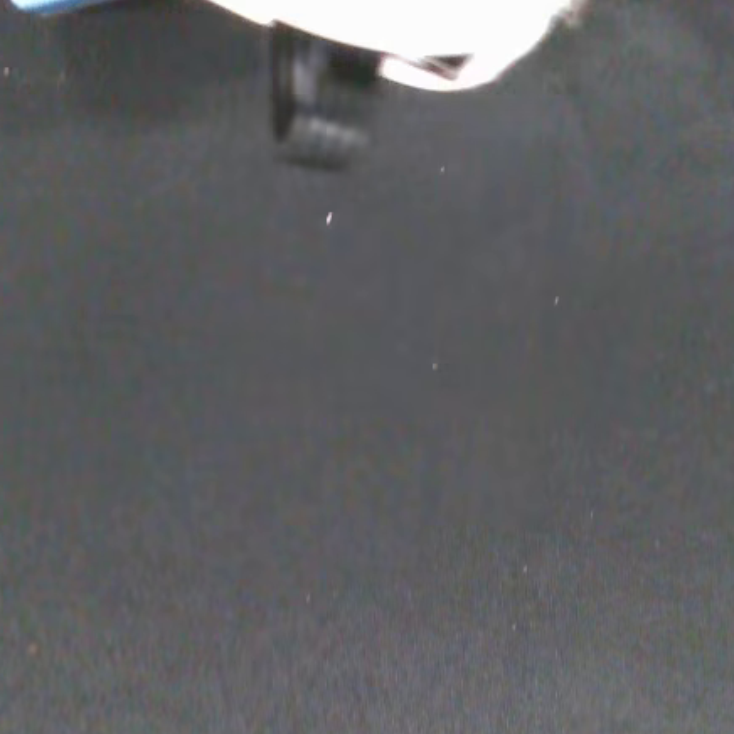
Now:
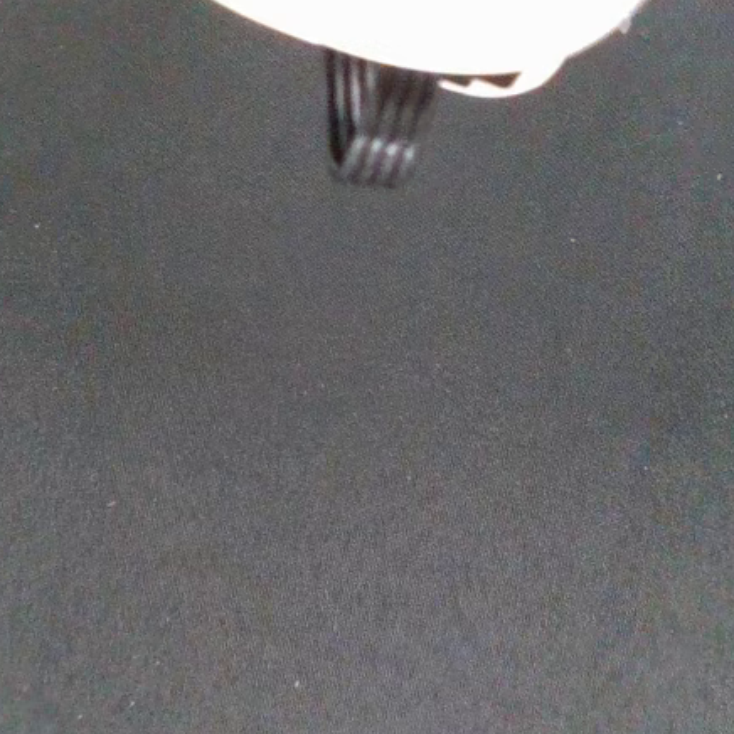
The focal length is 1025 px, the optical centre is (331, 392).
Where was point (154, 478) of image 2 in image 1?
[75, 619]
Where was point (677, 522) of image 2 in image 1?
[568, 617]
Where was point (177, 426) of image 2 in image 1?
[94, 567]
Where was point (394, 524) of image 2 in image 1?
[304, 643]
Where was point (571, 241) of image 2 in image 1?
[439, 363]
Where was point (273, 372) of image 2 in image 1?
[180, 508]
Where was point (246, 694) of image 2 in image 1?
out of view
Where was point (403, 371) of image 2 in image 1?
[299, 495]
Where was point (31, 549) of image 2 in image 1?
out of view
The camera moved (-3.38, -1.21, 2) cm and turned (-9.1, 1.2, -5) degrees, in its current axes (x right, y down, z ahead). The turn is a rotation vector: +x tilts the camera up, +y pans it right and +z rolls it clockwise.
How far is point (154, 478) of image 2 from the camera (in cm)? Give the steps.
Match in image 1: (75, 619)
Lens distortion: small
Without the rotation = (75, 619) rotated by (9.1, -1.2, 5) degrees = (46, 430)
Shift in x = 46 - 154 = -108 px
Pixels from centre = 46 - 331 = -285 px
Depth = (focal length * move right - pixels from centre * move ahead) / shift = (1025 * (-3.38) - (-285) * 2) / (-108) = (-3464.5 - (-570)) / (-108) = -2894.5 / (-108) = 26.8 cm
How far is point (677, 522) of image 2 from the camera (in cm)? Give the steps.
Match in image 1: (568, 617)
Lens distortion: small
Without the rotation = (568, 617) rotated by (9.1, -1.2, 5) degrees = (527, 469)
Shift in x = 527 - 677 = -150 px
Pixels from centre = 527 - 331 = 196 px
Depth = (focal length * move right - pixels from centre * move ahead) / shift = (1025 * (-3.38) - 196 * 2) / (-150) = (-3464.5 - 392) / (-150) = -3856.5 / (-150) = 25.7 cm
